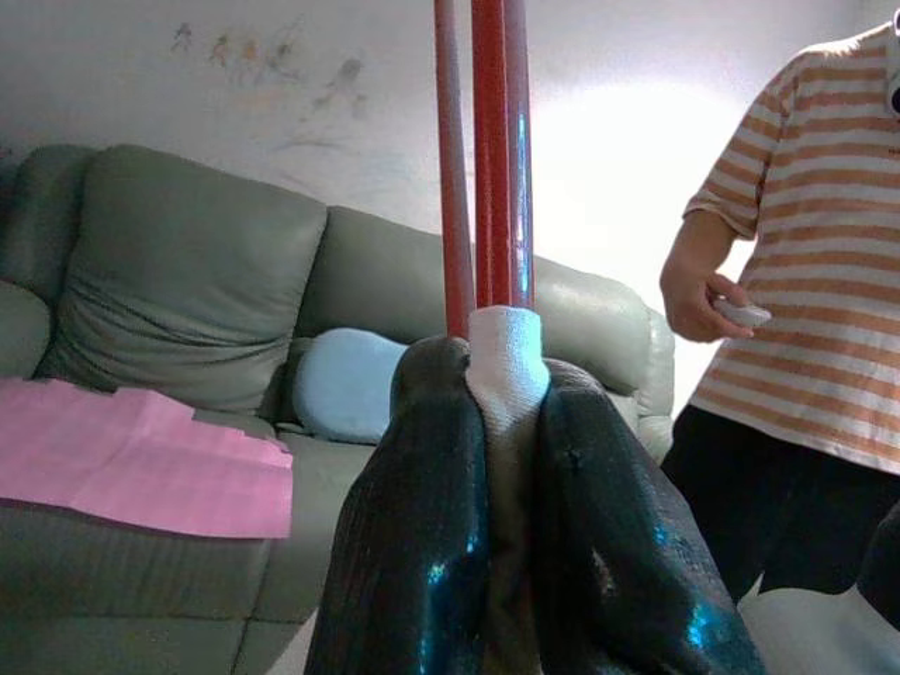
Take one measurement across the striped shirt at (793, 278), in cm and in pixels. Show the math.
True size ~ 59.7 cm
Edges: (793, 59), (793, 442)
Apparent size = 442 - 59 = 383 px
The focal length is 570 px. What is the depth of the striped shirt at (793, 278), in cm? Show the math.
Depth = focal length * true size / apparent size = 570 * 59.7 / 383 = 88.8 cm
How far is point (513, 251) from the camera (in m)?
0.084
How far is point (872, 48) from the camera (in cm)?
80.4
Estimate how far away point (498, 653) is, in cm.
7.2
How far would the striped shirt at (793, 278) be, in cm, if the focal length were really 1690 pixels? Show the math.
Depth = focal length * true size / apparent size = 1690 * 59.7 / 383 = 263.4 cm
